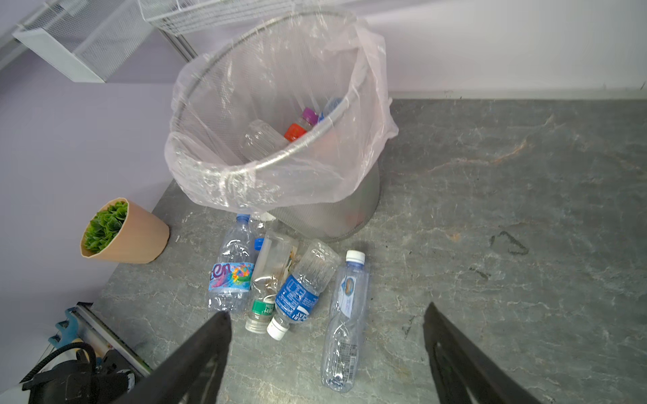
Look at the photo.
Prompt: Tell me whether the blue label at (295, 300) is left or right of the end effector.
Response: Looks like left.

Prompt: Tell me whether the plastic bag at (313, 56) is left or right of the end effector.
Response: Looks like left.

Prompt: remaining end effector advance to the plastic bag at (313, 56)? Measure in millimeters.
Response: Around 327mm to go.

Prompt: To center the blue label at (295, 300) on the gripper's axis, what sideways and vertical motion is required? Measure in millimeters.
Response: Shift 48mm to the left and 220mm down.

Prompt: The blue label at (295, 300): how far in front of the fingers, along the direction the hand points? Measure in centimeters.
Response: Roughly 19.3cm ahead of the tips.

